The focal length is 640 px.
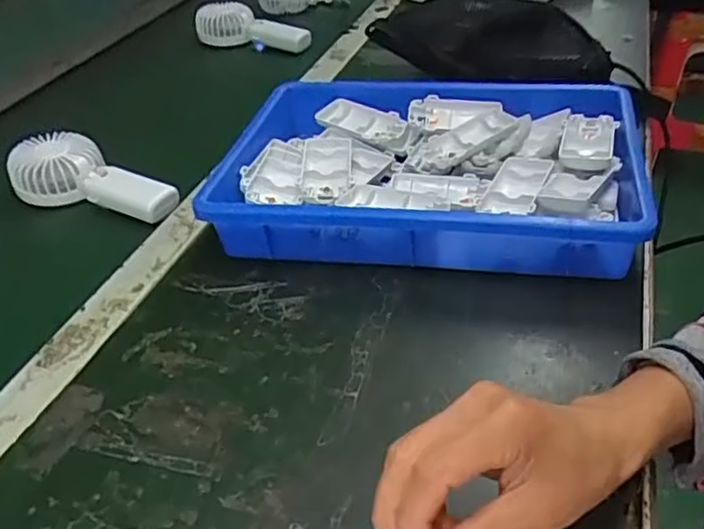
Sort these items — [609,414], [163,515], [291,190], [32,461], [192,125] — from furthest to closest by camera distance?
[192,125]
[291,190]
[32,461]
[163,515]
[609,414]

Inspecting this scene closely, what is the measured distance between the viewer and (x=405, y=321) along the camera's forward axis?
49.1cm

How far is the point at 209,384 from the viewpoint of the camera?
468mm

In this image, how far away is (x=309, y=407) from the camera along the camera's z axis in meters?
0.44

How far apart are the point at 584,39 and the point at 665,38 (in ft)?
4.03

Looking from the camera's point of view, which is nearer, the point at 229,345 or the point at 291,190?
the point at 229,345

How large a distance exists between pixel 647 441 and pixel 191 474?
272 millimetres

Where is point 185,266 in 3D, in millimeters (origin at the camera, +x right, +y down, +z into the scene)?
(-144, 2, 576)

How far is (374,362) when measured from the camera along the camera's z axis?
0.46 m

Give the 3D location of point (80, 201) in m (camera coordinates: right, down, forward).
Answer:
(-0.283, -0.066, 0.699)

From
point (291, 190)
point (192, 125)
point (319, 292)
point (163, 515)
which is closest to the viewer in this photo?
point (163, 515)

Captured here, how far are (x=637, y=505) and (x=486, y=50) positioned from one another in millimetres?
549

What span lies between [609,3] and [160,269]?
0.82m

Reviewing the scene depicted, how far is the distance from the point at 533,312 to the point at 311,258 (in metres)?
0.20

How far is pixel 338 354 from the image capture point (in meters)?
0.47

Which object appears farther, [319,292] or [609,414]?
[319,292]

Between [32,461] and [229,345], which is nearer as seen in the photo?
[32,461]

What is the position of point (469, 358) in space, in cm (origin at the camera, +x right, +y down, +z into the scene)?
(8.5, 6.8, 45.6)

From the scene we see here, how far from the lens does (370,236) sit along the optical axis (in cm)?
51.9

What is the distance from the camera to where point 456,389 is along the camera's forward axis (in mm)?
437

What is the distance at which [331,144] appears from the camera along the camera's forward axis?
0.64 metres

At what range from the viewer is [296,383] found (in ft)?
1.50

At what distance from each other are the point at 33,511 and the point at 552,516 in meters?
0.31
